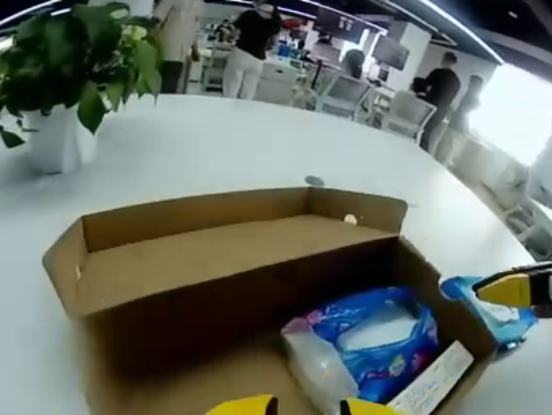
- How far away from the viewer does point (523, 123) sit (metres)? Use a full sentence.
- As far as I can tell, point (523, 123) is 3.01 metres from the camera.
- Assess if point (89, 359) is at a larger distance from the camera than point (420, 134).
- no
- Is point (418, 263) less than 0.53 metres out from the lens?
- yes
